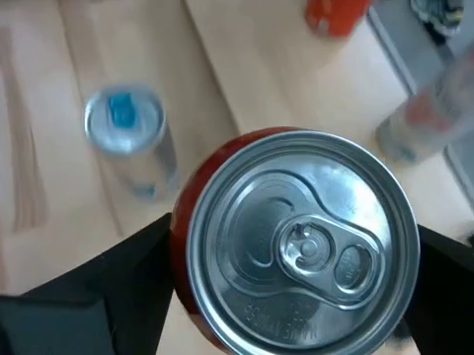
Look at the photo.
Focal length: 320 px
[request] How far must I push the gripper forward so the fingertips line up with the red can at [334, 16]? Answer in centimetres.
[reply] 26.3 centimetres
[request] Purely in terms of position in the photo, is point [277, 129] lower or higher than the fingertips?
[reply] Higher
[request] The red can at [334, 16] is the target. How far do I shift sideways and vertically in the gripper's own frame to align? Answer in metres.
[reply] Right 0.067 metres, up 0.092 metres
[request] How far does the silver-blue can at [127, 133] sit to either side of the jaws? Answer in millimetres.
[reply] Left 92 millimetres
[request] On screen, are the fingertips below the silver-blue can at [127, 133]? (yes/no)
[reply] Yes
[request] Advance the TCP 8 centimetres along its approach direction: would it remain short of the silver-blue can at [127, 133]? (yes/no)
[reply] Yes
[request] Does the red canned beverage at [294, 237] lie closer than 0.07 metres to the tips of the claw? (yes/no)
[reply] Yes
